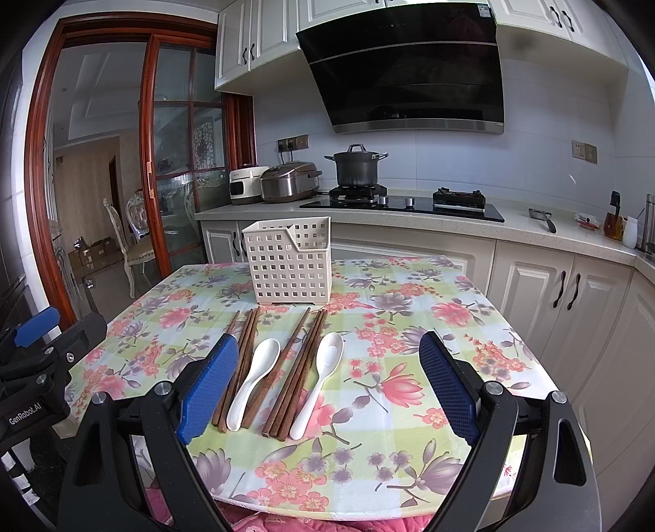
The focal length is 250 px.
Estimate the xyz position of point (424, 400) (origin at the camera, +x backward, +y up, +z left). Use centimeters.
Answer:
(-24.4, -14.7, -10.7)

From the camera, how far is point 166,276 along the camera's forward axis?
1336 millimetres

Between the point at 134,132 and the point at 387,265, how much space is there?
5108 mm

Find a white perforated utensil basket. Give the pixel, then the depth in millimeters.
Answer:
(289, 262), 432 millimeters

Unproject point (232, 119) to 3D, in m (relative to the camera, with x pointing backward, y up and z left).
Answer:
(-1.531, 1.121, 0.717)

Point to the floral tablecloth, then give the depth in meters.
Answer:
[409,311], 0.423 meters

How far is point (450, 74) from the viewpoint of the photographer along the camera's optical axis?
0.75 m

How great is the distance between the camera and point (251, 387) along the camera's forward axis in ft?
0.85

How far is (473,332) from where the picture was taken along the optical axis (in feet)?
1.14

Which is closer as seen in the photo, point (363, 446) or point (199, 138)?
point (363, 446)

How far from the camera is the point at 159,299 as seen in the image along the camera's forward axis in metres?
0.51

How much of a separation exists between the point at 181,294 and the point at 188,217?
3.944ft

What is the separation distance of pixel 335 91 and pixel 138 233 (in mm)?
3101

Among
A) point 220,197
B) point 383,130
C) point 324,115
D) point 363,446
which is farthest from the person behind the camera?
point 220,197

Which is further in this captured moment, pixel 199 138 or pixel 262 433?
pixel 199 138

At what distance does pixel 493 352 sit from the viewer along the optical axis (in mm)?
296

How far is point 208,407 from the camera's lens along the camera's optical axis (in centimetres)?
7.7

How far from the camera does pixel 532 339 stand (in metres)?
0.66

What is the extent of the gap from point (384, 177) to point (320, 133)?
0.50 metres
